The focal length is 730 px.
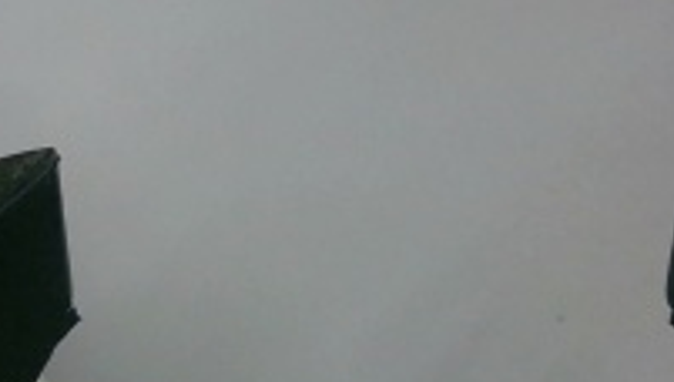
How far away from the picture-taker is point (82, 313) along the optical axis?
0.228 metres

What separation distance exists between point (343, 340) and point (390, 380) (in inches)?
0.72

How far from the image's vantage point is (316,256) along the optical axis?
236mm

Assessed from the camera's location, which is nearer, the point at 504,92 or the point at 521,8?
the point at 504,92

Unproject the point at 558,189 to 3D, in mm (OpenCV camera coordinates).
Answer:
(74, -1, 246)

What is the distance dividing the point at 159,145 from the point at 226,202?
0.138 feet

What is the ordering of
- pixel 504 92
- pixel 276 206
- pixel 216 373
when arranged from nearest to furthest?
pixel 216 373 → pixel 276 206 → pixel 504 92

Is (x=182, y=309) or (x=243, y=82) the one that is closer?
(x=182, y=309)

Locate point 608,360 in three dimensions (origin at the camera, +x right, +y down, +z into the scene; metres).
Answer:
(0.074, 0.046, 0.204)

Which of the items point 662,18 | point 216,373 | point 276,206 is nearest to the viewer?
point 216,373

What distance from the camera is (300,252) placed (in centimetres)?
23.7

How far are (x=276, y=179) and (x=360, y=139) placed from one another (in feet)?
0.115

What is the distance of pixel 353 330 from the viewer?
217 mm

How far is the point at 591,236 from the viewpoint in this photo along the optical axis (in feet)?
0.761

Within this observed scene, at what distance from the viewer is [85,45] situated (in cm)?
32.3

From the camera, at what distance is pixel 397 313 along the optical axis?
8.64 inches

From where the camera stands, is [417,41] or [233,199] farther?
[417,41]

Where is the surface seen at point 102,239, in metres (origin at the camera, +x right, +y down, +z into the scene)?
(-0.080, 0.016, 0.247)

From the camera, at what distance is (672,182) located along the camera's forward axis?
243 mm

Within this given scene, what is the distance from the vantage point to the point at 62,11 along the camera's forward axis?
0.345 meters

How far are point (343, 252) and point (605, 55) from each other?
138mm

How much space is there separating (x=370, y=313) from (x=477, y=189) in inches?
2.36

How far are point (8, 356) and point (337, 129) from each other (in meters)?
0.202
